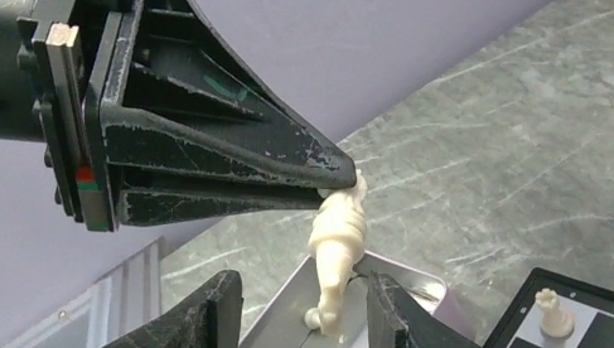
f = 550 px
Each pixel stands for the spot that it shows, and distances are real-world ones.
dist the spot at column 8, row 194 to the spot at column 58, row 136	438 millimetres.
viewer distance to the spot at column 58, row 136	164 millimetres.
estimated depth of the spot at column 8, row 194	542 millimetres.
